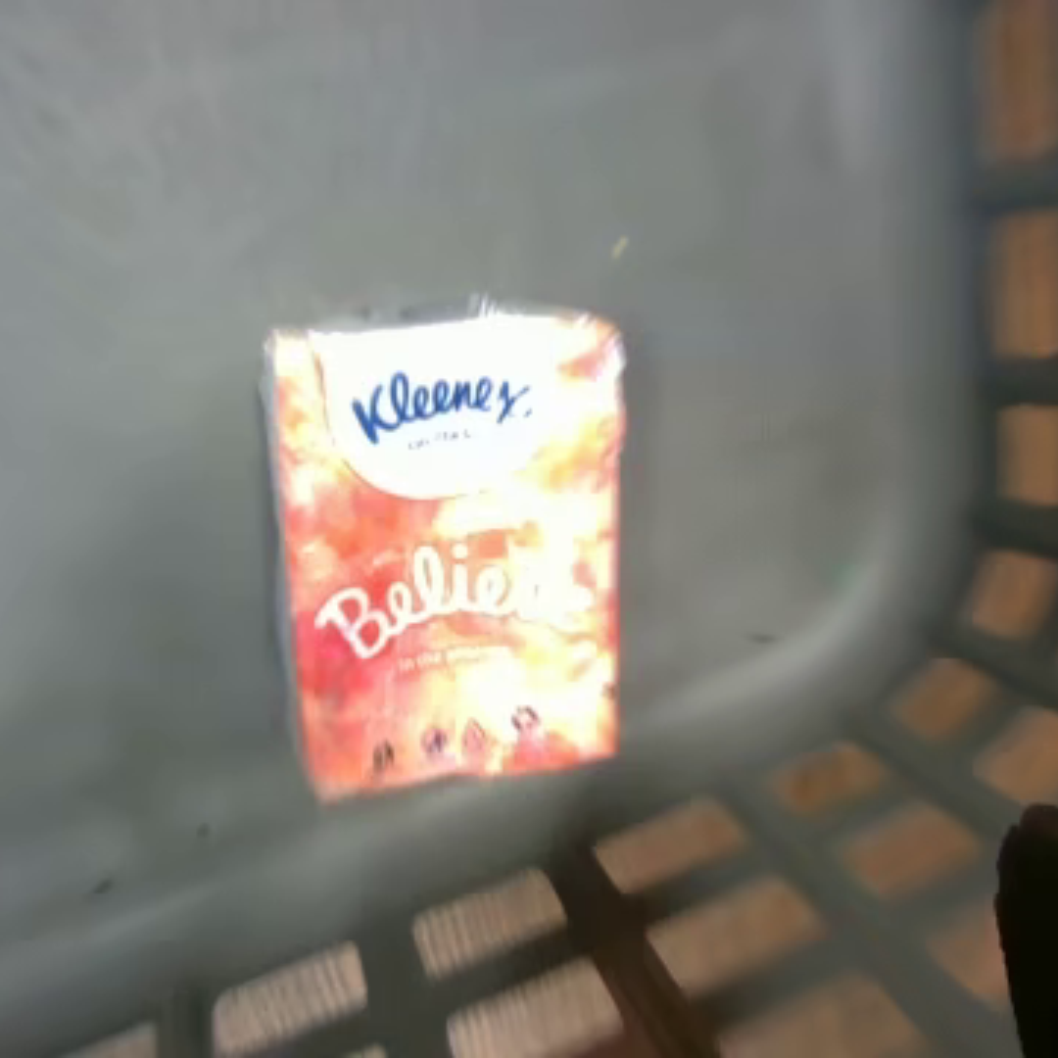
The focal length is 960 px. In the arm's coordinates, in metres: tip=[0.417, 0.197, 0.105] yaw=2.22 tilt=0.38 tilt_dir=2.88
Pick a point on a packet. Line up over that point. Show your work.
Packet: pixel (439, 415)
Going straight down, the gripper lands at: (374, 642)
Gap right in the picture ~ 0.010 m
Gap up in the picture ~ 0.039 m
Picture right, in the arm's axes = (cos(yaw), sin(yaw)) = (cos(2.22), sin(2.22)) = (-0.605, 0.797)
Picture up, in the arm's axes = (-sin(yaw), cos(yaw)) = (-0.797, -0.605)
Move = gap right * picture right + gap up * picture up = 0.010 * (-0.605, 0.797) + 0.039 * (-0.797, -0.605) = (-0.037, -0.016) m
Goal = tip + move = (0.417, 0.197) + (-0.037, -0.016) = (0.380, 0.181) m
Length of the move = sqrt((-0.037)**2 + (-0.016)**2) = 0.040 m
Lined up before moving (within 0.02 m)? 0.040 >= 0.02, so no
